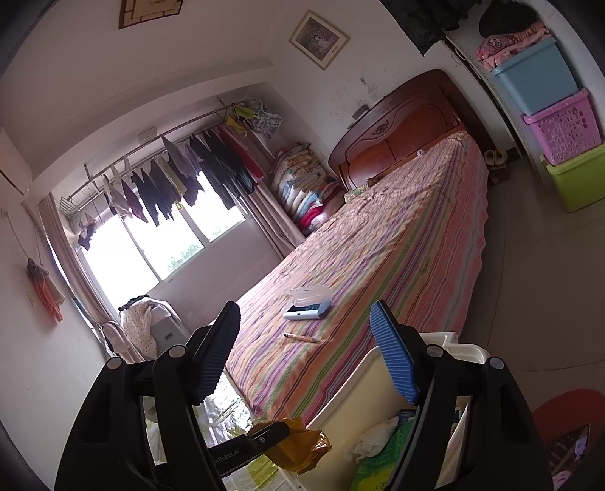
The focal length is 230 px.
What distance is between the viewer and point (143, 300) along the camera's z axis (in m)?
1.853

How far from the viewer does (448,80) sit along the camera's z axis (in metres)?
1.184

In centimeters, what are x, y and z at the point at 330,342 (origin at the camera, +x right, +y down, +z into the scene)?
(4.9, 17.3, 40.1)

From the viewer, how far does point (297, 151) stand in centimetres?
275.2

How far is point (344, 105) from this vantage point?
2.069 meters

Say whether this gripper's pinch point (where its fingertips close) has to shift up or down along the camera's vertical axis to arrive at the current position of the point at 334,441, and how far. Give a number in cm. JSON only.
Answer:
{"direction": "down", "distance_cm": 20.3}

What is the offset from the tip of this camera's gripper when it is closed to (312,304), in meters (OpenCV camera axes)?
(0.020, 0.093, 0.392)

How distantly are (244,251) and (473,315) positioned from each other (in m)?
2.718

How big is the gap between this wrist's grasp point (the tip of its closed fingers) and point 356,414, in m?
0.218

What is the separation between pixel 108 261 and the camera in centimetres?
210.4

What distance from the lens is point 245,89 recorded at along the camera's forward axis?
2.604 m

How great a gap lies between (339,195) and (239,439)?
2749 mm

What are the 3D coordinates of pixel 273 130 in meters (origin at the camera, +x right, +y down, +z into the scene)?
(-0.380, -1.497, 2.692)

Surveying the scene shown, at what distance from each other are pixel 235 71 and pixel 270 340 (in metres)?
2.645

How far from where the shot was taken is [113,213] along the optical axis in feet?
6.315

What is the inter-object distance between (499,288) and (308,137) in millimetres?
2643

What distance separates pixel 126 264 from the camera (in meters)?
2.232

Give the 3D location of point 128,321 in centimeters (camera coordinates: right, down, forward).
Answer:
(-165.9, 69.9, 166.1)

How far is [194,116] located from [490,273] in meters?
3.259

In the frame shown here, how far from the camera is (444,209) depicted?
68.5cm

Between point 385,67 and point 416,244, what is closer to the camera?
point 416,244

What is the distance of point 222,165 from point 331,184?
131.8 centimetres

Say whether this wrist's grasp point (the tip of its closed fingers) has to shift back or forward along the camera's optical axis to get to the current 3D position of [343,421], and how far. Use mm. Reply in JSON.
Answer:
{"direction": "forward", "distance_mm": 99}

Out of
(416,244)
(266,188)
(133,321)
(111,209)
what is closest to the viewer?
(416,244)

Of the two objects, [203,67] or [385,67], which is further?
[203,67]

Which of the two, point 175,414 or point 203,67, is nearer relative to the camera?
point 175,414

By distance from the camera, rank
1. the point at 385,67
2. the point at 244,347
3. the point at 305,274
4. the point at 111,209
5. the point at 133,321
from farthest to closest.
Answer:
the point at 111,209 > the point at 133,321 > the point at 385,67 > the point at 305,274 > the point at 244,347
